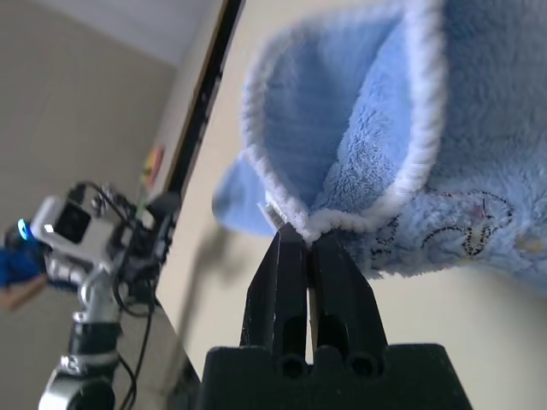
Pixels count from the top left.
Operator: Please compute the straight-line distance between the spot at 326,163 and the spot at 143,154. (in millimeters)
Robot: They're about 2075 millimeters apart.
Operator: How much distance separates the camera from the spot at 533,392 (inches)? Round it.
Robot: Maybe 5 inches.
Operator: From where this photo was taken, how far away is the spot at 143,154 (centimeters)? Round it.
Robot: The camera is 204 centimeters from the spot at 143,154.
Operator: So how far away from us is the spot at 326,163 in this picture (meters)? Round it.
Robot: It's 0.14 meters away.
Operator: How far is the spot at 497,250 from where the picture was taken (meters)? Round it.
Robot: Depth: 0.11 meters.
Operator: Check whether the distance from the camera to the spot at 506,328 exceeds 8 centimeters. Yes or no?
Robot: Yes
